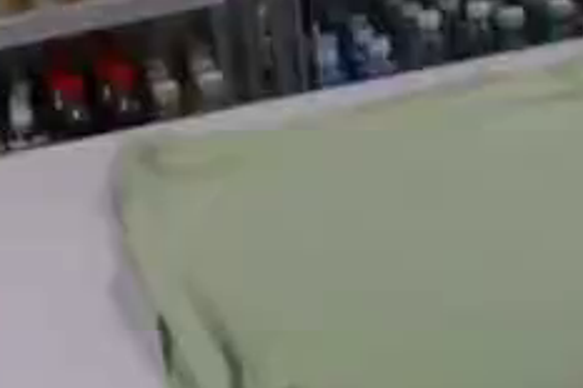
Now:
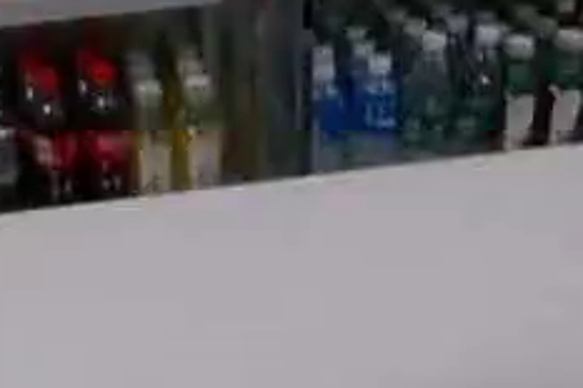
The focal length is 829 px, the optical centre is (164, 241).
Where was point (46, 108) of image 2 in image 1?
[75, 114]
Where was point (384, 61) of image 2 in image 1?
[383, 42]
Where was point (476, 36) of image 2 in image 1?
[468, 11]
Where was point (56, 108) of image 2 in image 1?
[83, 113]
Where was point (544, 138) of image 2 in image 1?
hidden
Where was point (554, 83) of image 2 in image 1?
hidden
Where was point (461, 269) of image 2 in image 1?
[408, 147]
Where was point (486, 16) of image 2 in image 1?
out of view
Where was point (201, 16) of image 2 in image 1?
[210, 19]
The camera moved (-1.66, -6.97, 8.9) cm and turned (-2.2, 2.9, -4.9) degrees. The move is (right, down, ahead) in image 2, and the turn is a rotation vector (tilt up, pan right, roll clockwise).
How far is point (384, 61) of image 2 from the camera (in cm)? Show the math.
Match in image 1: (383, 42)
Lens distortion: small
With the camera's turn undone = (383, 42) rotated by (2.2, -2.9, 4.9) degrees = (358, 28)
Shift in y = 28 − 61 = -33 px
Pixels from centre = 28 − 241 = -213 px
Depth = (focal length × move down − pixels from centre × move ahead) / shift = (829 × (-6.97) − (-213) × 8.9) / (-33) = (-5778.13 − (-1895.7)) / (-33) = -3882.43 / (-33) = 117.6 cm
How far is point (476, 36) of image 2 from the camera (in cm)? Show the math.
Match in image 1: (468, 11)
Lens distortion: small
With the camera's turn undone = (468, 11) rotated by (2.2, -2.9, 4.9) degrees = (444, 6)
Shift in x = 444 − 476 = -32 px
Pixels from centre = 444 − 164 = 280 px
Depth = (focal length × move right − pixels from centre × move ahead) / shift = (829 × (-1.66) − 280 × 8.9) / (-32) = (-1376.14 − 2492) / (-32) = -3868.14 / (-32) = 120.9 cm
